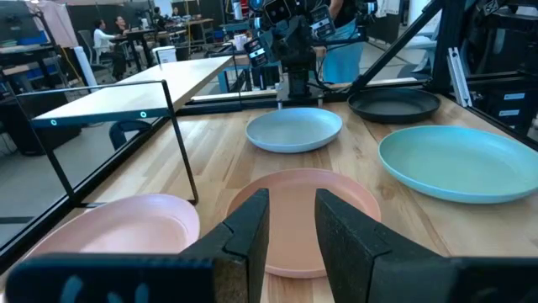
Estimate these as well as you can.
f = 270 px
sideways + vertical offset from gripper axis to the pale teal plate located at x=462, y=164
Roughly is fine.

282 millimeters right / 100 millimeters down

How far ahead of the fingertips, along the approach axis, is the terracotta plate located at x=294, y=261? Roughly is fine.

140 millimeters

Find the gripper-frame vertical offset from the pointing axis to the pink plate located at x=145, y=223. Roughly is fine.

164 millimeters down

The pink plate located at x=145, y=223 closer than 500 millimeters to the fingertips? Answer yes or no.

yes

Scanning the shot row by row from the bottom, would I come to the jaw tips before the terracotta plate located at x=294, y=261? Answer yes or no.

no

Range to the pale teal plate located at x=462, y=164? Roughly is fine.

411 millimeters

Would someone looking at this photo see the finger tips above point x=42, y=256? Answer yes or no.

yes

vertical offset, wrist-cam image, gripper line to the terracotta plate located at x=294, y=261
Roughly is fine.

154 millimeters down

